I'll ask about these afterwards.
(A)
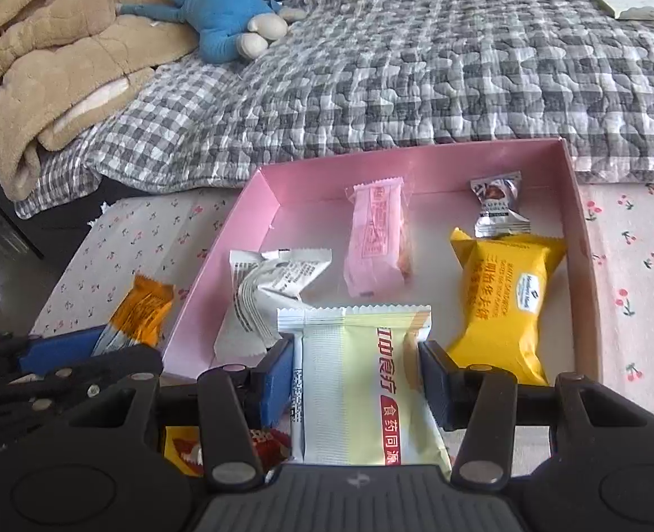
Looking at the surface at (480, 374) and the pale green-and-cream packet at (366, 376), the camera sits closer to the surface at (480, 374).
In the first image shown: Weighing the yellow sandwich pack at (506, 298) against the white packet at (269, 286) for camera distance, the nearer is the yellow sandwich pack.
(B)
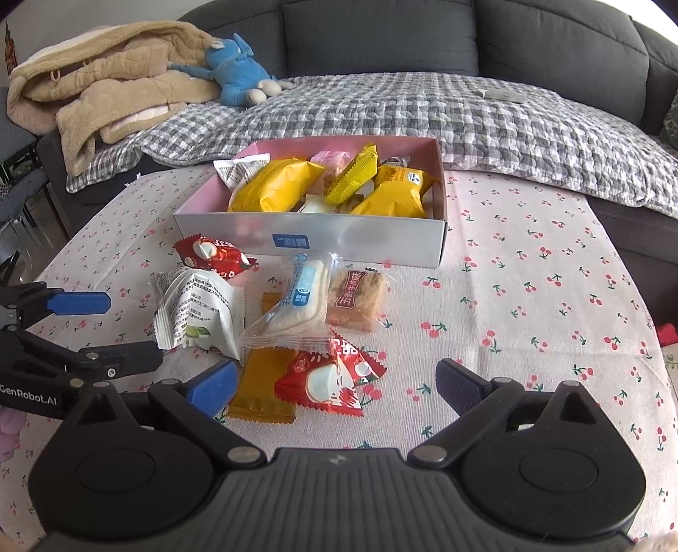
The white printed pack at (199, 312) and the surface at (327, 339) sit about 3 inches from each other.
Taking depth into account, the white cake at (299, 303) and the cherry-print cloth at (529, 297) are 7 inches apart.
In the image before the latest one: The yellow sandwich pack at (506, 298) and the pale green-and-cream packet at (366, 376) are 4 inches apart.
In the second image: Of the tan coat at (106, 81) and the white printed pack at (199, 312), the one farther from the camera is the tan coat.
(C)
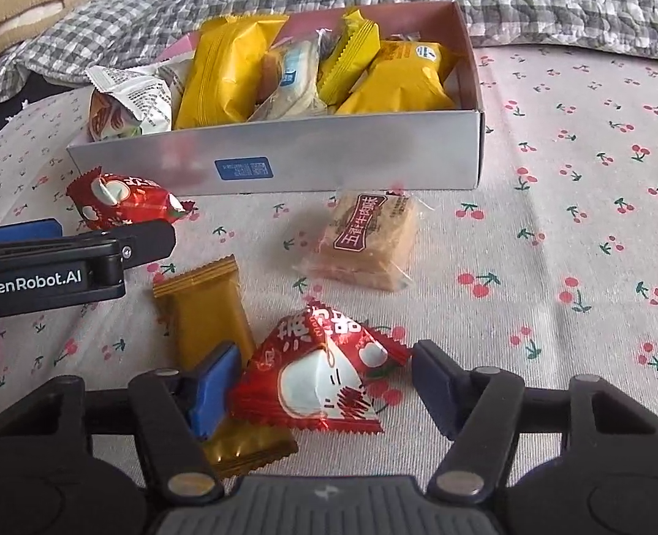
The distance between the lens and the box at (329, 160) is 9 inches.
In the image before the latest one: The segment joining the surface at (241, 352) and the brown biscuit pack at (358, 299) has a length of 3 inches.
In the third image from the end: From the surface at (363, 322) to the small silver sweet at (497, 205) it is 6 inches.
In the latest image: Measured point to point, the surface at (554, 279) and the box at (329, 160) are 5 inches apart.
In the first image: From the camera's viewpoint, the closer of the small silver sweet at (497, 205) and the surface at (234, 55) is the small silver sweet at (497, 205).
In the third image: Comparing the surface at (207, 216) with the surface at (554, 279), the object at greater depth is the surface at (207, 216).
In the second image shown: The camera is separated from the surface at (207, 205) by 13 inches.
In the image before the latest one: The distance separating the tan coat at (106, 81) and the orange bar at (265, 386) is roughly 40 inches.
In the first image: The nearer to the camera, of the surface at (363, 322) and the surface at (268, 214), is the surface at (363, 322).
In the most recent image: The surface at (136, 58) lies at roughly 17 inches from the camera.
